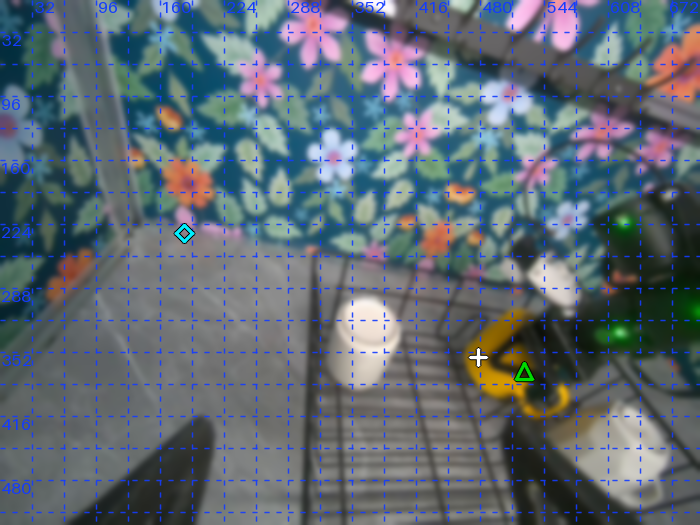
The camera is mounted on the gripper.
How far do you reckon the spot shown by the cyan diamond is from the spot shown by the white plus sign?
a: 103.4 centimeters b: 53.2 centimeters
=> b
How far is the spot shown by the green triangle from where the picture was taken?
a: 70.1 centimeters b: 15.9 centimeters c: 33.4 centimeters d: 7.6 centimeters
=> c
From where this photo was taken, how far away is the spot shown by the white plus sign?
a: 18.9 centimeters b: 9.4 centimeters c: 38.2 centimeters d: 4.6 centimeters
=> c
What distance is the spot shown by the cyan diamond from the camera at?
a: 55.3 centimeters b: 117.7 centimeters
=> a
